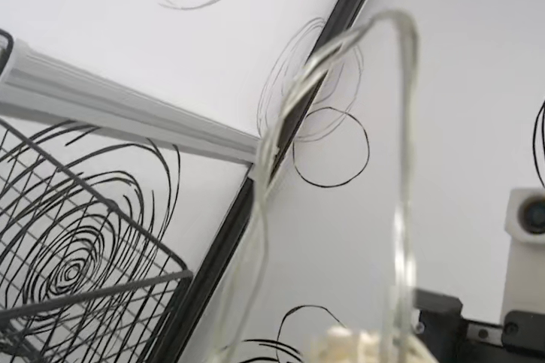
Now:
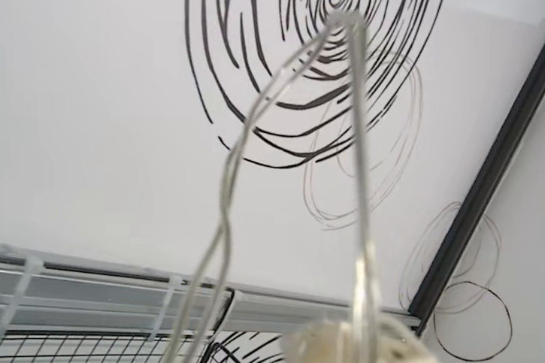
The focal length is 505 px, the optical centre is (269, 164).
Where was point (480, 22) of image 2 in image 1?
out of view
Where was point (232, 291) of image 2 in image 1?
[12, 41]
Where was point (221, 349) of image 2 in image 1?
[20, 154]
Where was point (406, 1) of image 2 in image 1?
out of view
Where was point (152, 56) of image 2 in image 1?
out of view
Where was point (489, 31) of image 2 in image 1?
out of view
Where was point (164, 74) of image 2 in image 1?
out of view
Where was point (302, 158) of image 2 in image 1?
out of view
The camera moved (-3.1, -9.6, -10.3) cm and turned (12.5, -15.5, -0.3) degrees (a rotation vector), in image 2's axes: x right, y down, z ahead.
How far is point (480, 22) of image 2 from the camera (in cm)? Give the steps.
Same point in image 1: out of view, so can't triangulate
Estimated depth ≈ 61.7 cm
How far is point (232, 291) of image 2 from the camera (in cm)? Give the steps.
Same point in image 1: (12, 41)
Lens distortion: small, but non-square pixels can throw off triangulation
Estimated depth ≈ 40.9 cm
